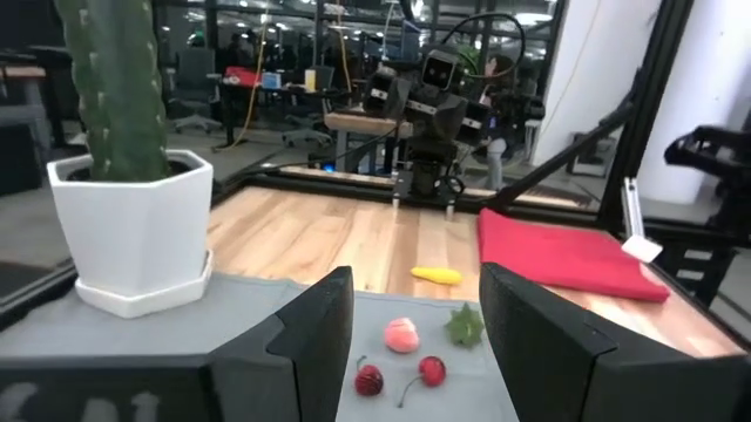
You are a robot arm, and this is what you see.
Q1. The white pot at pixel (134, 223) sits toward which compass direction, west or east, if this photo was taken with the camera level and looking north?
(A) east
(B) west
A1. (B) west

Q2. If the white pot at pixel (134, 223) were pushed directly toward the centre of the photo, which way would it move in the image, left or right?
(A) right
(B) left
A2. (A) right

